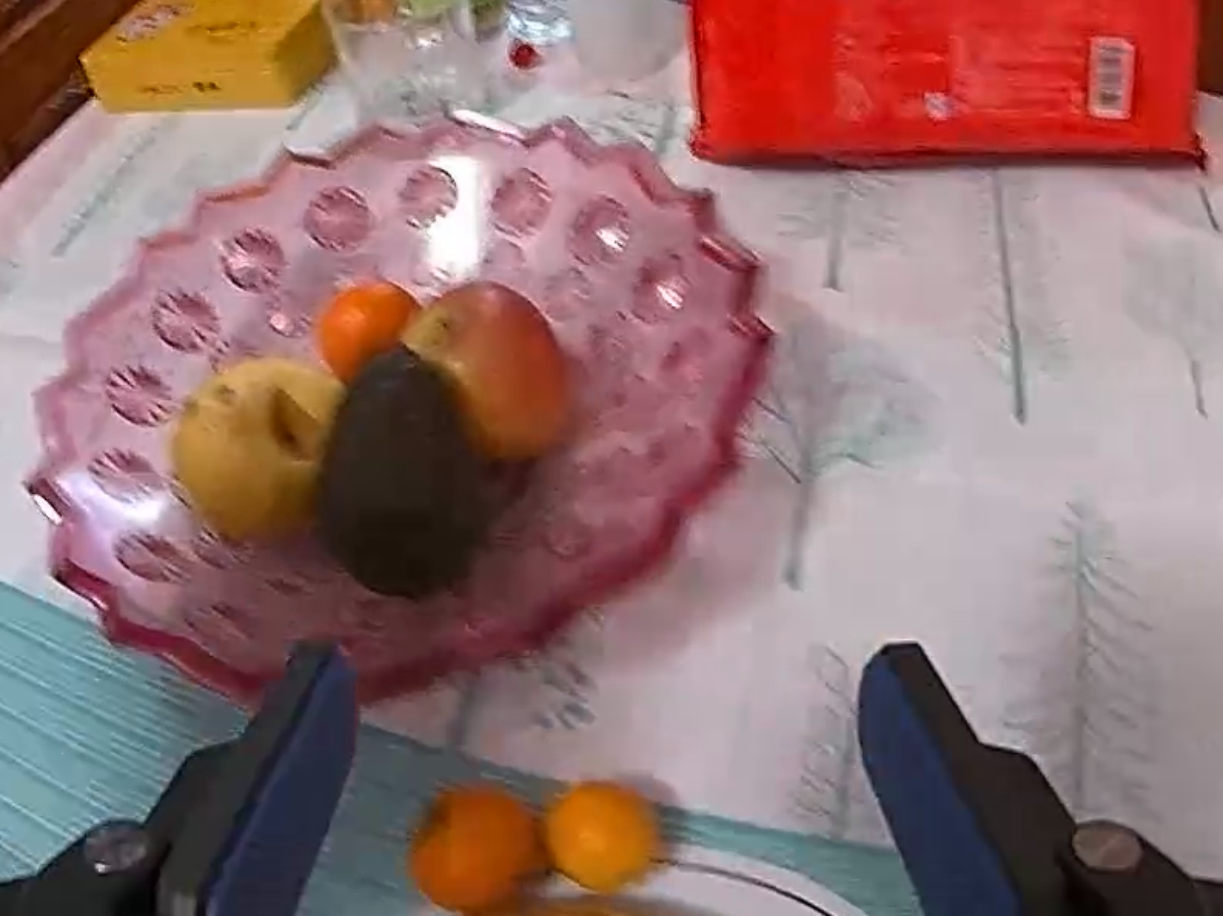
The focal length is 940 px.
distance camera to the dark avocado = 29.0 cm
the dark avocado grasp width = 5.8 cm
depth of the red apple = 33.2 cm
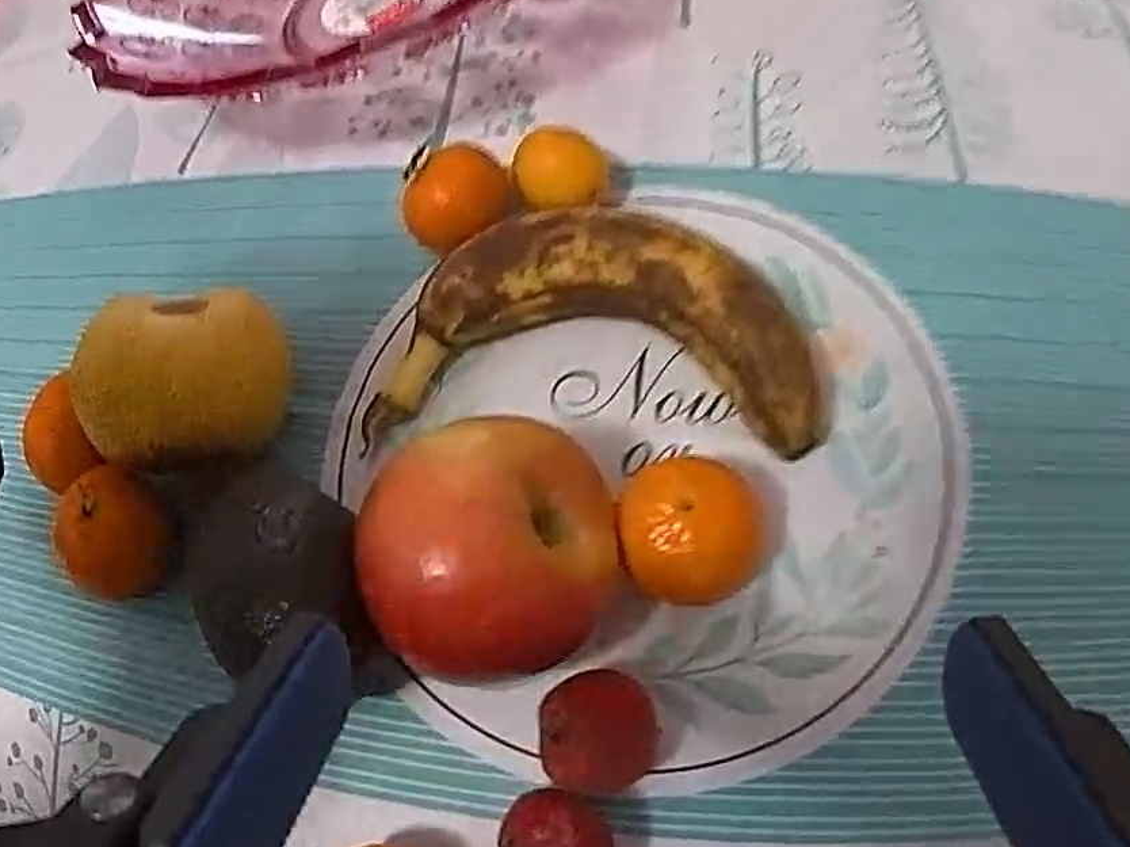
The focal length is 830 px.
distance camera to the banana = 25.5 cm
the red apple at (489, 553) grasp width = 6.5 cm
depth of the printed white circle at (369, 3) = 36.6 cm
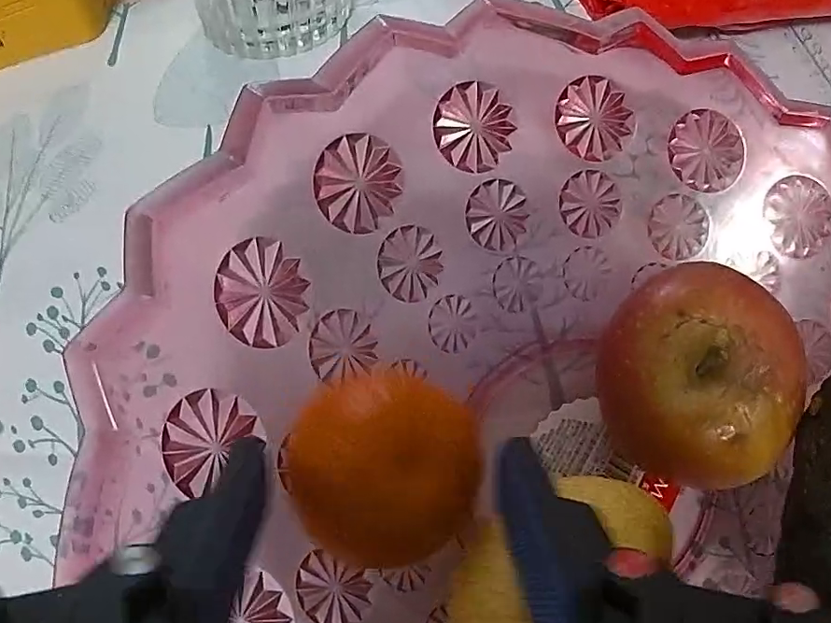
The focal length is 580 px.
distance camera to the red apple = 12.8 cm
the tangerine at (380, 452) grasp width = 3.7 cm
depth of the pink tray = 17.9 cm
